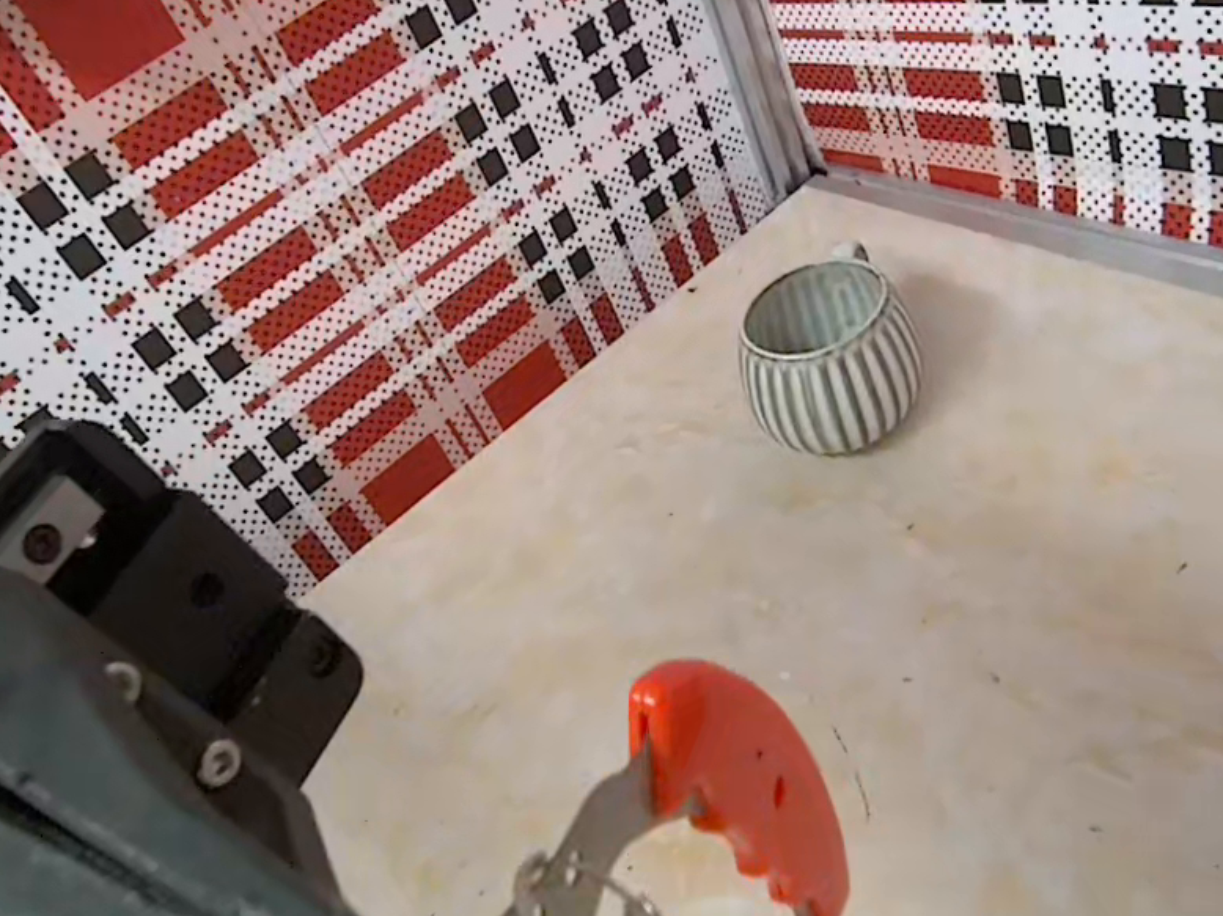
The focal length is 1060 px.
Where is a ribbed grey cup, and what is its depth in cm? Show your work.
Position in the image: (833, 362)
Endpoints: (789, 272), (867, 447)
Size in the image = √((867 − 789)² + (447 − 272)²) = 192 px
Physical size ≈ 10.9 cm
Depth = focal length × physical size / size in the image = 1060 × 10.9 / 192 = 60.2 cm
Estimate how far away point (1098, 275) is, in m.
0.64
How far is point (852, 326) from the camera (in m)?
0.62
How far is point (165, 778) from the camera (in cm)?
12.9
